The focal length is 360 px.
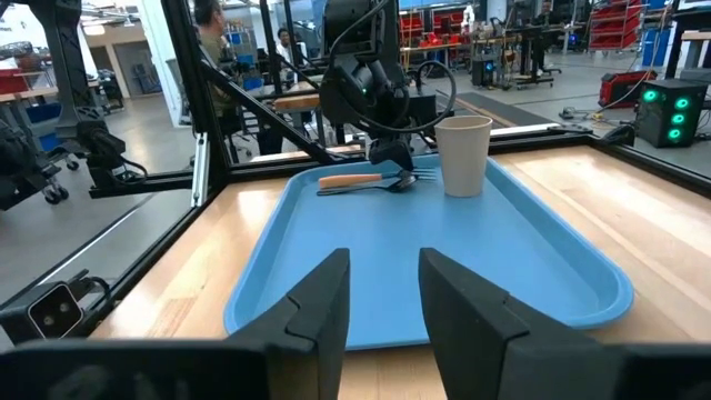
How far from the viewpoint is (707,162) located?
2.233 m

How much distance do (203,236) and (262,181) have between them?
0.206 meters

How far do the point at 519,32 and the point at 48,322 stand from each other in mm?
5068

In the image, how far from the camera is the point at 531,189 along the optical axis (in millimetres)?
515

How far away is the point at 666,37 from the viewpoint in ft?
10.921

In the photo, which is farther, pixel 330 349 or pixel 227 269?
pixel 227 269

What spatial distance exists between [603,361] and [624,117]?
3811mm

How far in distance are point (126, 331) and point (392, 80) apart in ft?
1.486

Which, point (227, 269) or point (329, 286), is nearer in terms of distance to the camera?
point (329, 286)

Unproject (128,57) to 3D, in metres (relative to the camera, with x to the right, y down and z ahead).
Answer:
(-3.044, -1.881, 4.807)

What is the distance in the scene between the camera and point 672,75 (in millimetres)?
2922

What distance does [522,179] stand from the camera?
21.67 inches

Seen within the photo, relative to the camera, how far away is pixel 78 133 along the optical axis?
0.653 m

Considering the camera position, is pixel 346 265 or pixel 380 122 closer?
pixel 346 265

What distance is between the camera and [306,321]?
61 millimetres

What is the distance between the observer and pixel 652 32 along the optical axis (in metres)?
3.437

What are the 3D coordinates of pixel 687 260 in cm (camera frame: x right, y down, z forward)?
(31.5, 6.0, 33.7)

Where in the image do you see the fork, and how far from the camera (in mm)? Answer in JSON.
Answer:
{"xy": [361, 179], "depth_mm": 600}
